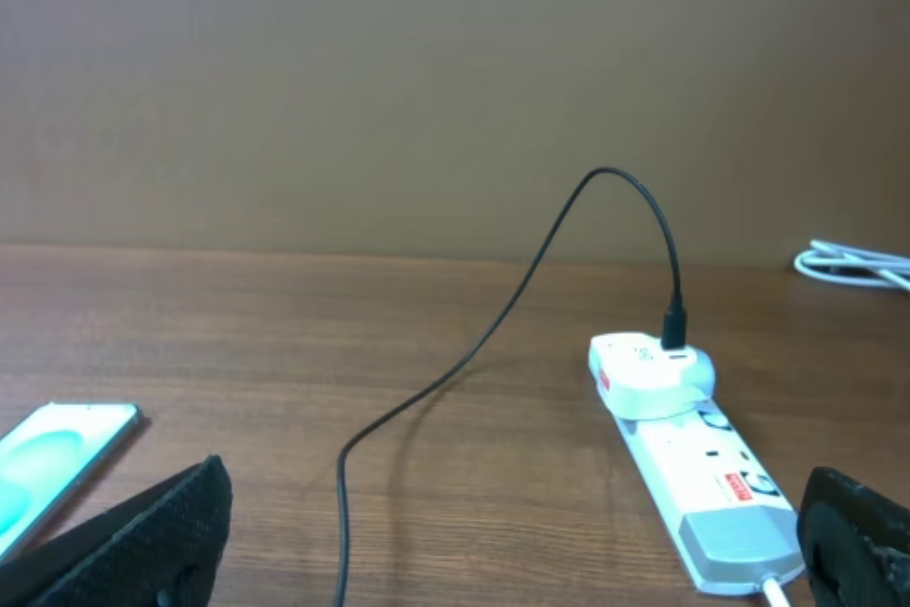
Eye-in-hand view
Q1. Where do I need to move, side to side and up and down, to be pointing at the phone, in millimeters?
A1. left by 277 and down by 167

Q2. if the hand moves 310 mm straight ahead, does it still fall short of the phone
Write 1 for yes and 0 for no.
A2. 0

